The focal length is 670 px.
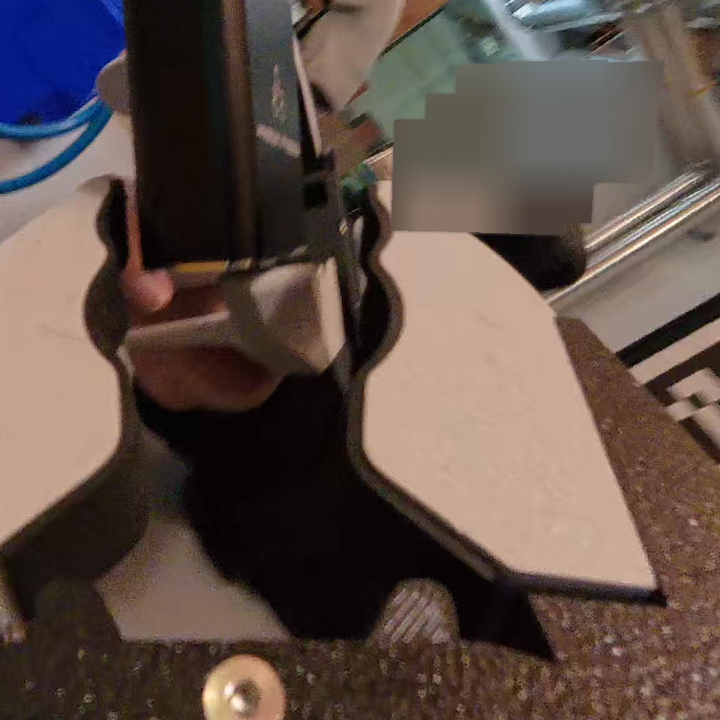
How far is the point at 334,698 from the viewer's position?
0.180ft

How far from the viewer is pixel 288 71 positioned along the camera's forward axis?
5.04 inches

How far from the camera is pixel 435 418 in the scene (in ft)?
0.27

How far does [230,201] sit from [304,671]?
0.07 metres

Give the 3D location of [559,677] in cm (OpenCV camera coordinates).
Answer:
(1.4, 2.3, 5.9)

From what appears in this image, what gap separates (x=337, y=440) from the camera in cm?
32.5

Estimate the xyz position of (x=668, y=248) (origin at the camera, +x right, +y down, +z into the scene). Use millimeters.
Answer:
(1741, -697, 4193)

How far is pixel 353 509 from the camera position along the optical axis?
34.8 cm

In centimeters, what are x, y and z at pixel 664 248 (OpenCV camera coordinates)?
(172.7, -70.1, 421.5)

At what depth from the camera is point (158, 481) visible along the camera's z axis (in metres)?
0.33

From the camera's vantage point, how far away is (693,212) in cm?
396.5

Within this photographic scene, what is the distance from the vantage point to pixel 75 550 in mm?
68

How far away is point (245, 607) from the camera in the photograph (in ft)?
1.12
